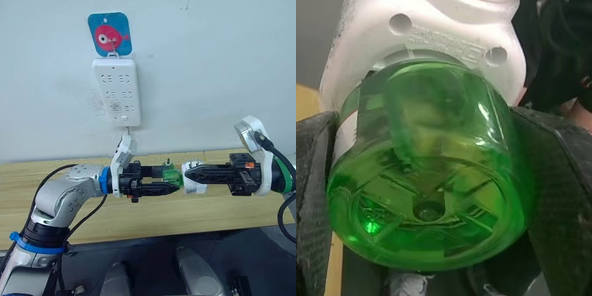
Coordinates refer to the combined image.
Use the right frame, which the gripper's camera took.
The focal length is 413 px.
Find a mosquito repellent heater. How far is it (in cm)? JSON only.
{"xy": [420, 21], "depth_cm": 9.8}
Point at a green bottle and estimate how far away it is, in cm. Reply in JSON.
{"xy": [427, 176], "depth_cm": 7.6}
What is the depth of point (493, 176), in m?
0.075
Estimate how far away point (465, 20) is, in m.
0.100
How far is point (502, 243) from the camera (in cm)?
8.3
